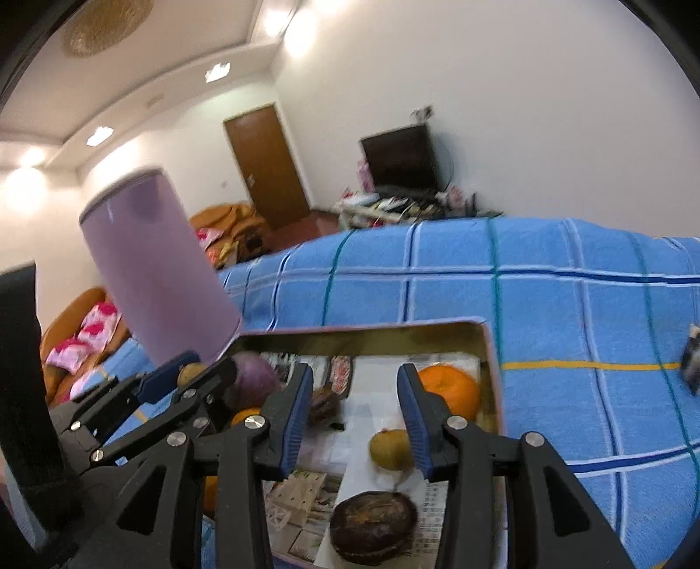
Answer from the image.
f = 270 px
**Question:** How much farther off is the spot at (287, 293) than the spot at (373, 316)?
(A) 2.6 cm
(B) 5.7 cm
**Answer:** B

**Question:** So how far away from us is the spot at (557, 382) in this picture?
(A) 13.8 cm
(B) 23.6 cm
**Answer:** A

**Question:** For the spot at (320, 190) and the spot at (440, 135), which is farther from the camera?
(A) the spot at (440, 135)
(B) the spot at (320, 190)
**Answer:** B

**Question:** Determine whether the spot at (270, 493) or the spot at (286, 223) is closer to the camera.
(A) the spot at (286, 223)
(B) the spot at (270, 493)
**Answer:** B

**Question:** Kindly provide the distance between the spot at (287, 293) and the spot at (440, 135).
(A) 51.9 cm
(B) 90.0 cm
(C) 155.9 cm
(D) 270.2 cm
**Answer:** C

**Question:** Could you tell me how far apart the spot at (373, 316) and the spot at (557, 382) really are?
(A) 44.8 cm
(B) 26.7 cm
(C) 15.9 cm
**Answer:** C

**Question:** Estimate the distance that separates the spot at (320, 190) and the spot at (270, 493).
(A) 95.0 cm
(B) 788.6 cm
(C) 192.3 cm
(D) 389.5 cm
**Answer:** D

